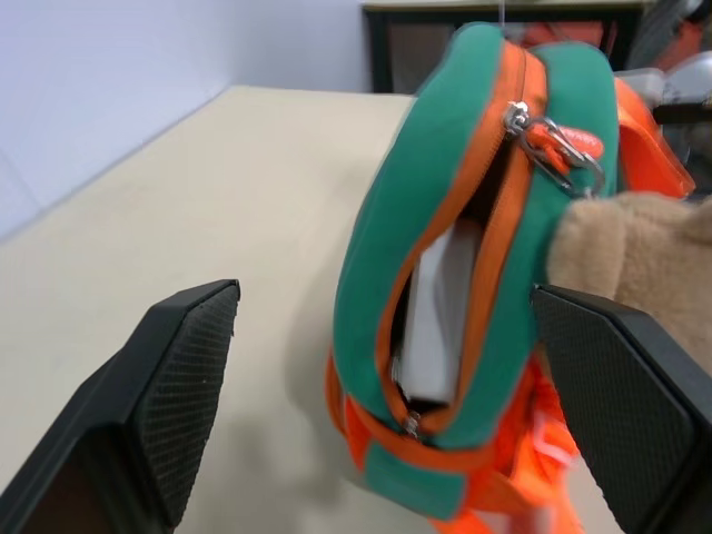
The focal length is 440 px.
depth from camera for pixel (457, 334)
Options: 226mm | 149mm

149mm

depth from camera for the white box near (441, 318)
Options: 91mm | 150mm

150mm

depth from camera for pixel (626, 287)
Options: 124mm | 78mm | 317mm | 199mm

124mm

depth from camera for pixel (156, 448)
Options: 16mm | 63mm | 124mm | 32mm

63mm

